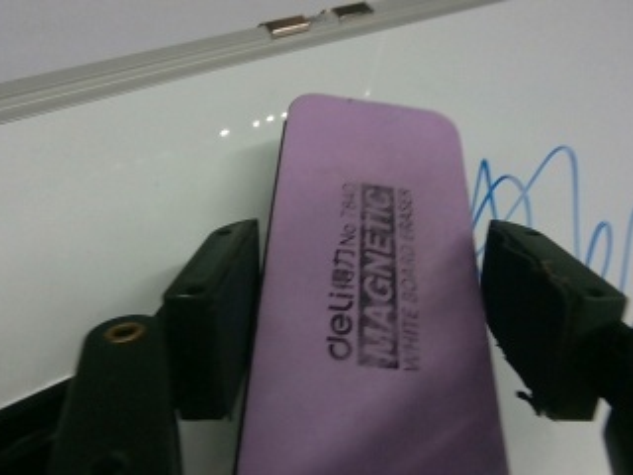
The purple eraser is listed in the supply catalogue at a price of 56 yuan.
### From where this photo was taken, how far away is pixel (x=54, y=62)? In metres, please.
0.168 m

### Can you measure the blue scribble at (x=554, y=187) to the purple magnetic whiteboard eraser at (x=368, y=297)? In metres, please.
0.114 m

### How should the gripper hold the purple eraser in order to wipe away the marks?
Firmly by its two long sides

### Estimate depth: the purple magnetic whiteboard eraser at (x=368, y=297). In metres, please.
0.084 m

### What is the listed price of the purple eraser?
56 yuan

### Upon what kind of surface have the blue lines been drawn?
A whiteboard

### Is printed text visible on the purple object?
Yes, it is

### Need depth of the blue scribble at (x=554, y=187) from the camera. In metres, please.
0.158 m

